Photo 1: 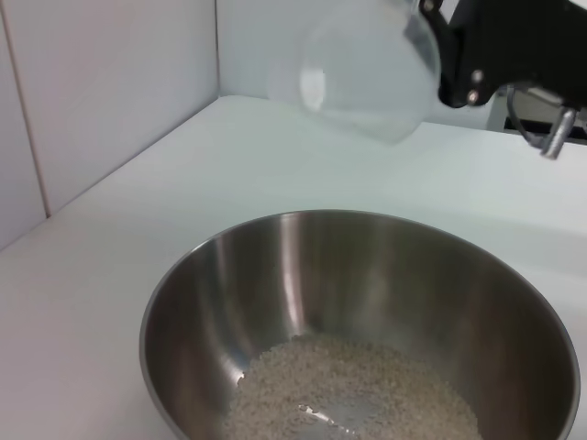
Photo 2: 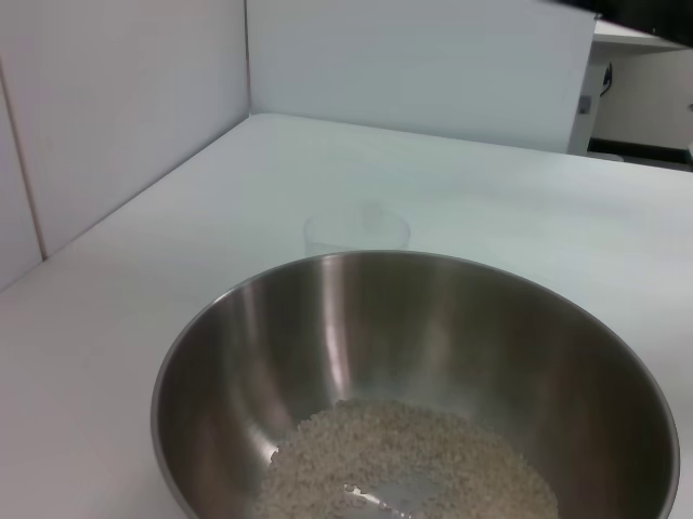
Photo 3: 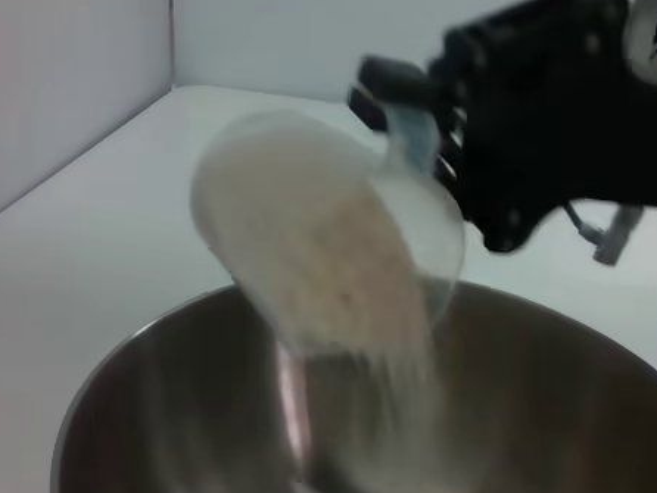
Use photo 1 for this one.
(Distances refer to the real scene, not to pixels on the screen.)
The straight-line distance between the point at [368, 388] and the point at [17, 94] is 0.37 meters.
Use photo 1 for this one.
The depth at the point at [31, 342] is 0.40 meters.
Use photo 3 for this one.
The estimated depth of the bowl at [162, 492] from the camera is 0.34 meters.
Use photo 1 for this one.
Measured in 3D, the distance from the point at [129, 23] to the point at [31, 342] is 0.36 meters.
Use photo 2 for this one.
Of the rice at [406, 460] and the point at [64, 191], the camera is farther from the point at [64, 191].
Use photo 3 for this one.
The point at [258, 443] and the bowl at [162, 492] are 0.06 meters apart.
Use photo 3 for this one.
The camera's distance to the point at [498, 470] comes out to 0.39 meters.
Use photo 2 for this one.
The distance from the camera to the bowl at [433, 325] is 0.40 meters.
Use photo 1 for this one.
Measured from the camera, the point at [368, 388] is 0.37 meters away.
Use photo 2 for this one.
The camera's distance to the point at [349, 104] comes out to 0.82 meters.
